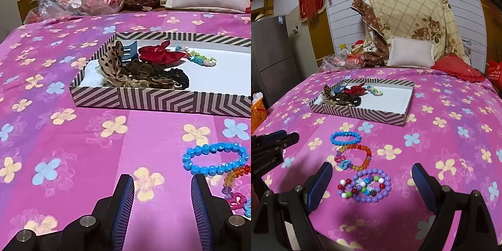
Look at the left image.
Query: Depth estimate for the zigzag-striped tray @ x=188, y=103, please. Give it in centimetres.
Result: 26.9 centimetres
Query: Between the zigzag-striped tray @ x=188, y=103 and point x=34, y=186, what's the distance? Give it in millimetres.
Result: 218 millimetres
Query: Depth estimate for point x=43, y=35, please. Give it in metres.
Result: 0.657 metres
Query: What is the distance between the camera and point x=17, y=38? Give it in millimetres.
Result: 662 millimetres
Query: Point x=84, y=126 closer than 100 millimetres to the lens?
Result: No
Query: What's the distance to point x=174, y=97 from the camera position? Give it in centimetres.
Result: 26.7 centimetres
